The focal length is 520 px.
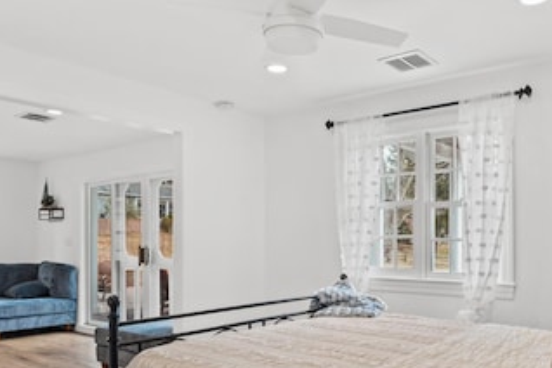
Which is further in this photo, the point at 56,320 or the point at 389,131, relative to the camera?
the point at 56,320

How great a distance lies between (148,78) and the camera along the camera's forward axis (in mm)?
4450

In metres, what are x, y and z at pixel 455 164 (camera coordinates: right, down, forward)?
(1.45, -0.16, 4.11)

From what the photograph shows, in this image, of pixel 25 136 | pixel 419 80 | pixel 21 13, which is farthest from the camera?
pixel 25 136

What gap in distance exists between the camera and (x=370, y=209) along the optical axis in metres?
4.42

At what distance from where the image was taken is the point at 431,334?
2662mm

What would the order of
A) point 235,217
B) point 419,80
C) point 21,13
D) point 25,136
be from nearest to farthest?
1. point 21,13
2. point 419,80
3. point 235,217
4. point 25,136

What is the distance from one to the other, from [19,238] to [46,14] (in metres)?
6.16

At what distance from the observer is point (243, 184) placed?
17.3 feet

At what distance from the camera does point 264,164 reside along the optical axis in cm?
550

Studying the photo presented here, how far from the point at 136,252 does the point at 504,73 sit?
5156mm

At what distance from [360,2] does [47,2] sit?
5.53 feet

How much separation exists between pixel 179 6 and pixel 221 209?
7.47ft

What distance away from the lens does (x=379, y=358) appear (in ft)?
6.93

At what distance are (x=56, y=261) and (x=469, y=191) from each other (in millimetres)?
6545

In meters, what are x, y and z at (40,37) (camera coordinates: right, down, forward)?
(-1.43, -0.88, 3.67)

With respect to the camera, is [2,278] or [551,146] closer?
[551,146]

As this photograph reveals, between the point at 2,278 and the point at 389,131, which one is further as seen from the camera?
the point at 2,278

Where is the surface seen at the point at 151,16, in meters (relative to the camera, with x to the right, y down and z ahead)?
(-0.68, -0.93, 3.29)

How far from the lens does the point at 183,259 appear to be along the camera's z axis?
471 centimetres

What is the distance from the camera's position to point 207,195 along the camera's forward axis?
16.3ft

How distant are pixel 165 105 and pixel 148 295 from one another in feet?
10.1

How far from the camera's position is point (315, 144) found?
5.05 meters
